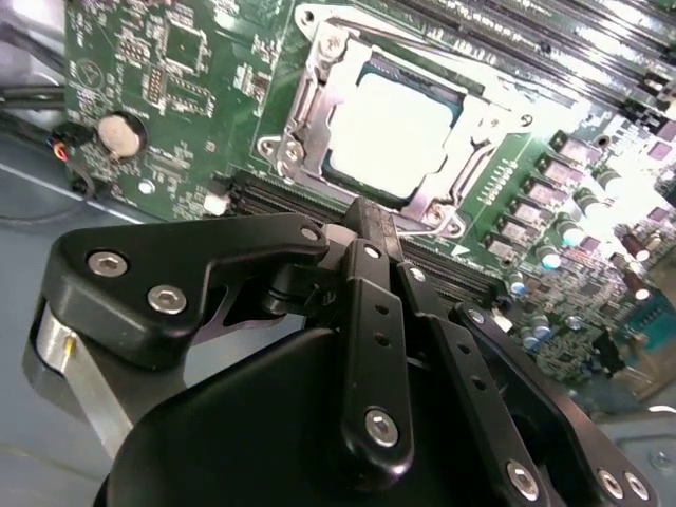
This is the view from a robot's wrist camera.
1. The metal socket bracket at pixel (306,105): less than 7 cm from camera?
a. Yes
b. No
b
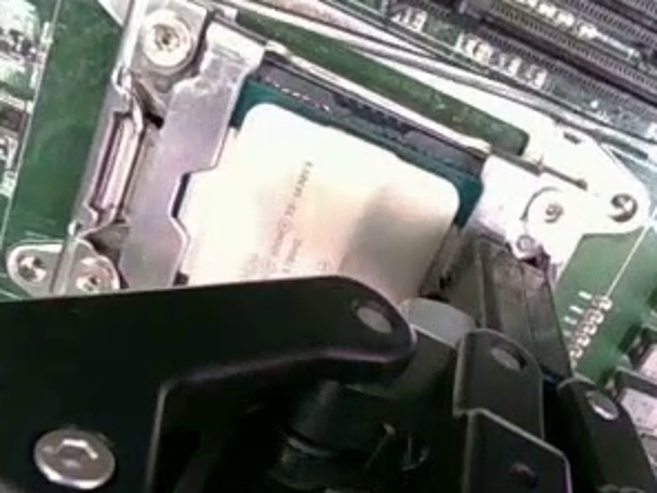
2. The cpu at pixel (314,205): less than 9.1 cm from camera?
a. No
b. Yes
a
